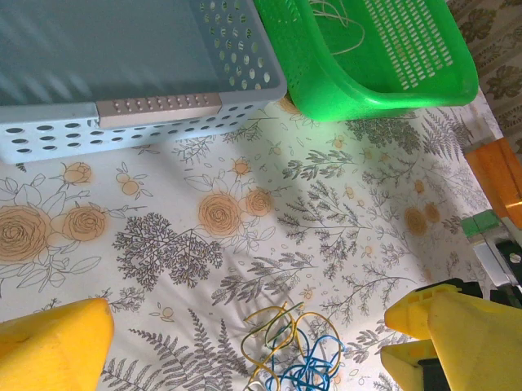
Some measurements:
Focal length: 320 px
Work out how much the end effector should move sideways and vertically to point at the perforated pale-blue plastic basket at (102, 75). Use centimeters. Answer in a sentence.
Move the gripper 14.2 centimetres left and 4.7 centimetres up.
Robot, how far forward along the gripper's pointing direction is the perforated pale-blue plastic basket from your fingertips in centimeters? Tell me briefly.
Approximately 22.0 centimetres.
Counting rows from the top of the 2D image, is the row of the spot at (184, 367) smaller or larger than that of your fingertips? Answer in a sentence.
The row number is larger for the spot at (184, 367).
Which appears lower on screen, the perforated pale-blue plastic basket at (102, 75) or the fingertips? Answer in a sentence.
In the image, the fingertips appear lower than the perforated pale-blue plastic basket at (102, 75).
